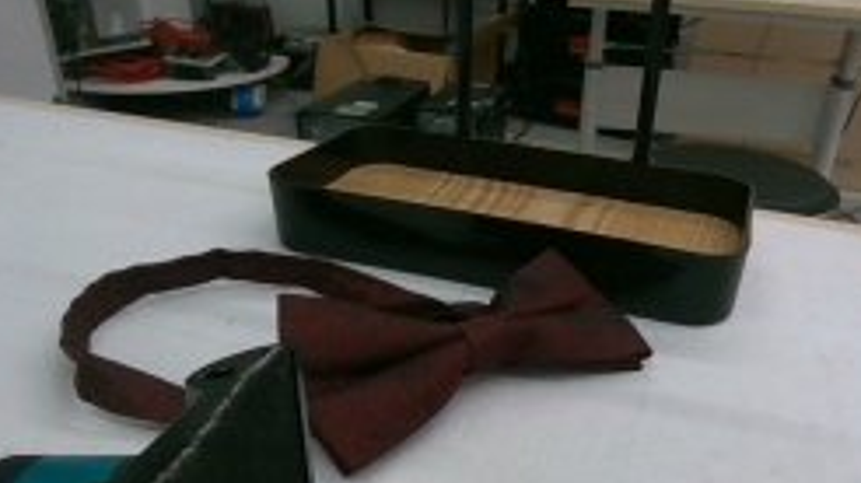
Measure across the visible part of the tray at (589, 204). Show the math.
Physical size: about 20.0 cm
Opposite edges: (269, 177), (742, 256)
Size in the image = sqrt((742 - 269)^2 + (256 - 177)^2) = 480 px
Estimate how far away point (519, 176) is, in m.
0.379
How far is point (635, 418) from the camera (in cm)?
23.8
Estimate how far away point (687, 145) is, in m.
1.283
